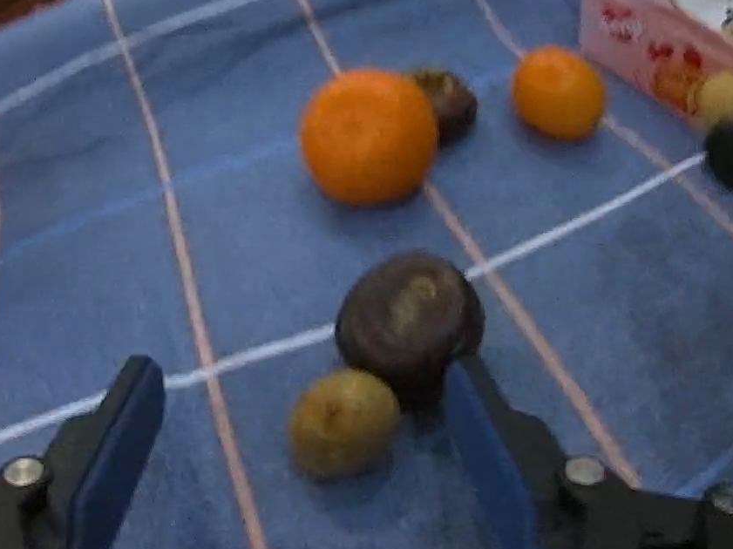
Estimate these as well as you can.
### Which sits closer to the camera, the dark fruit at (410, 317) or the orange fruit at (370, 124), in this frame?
It looks like the dark fruit is nearer.

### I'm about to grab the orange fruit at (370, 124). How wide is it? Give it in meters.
It's about 0.047 m across.

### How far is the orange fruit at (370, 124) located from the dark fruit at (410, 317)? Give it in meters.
Around 0.069 m, point to point.

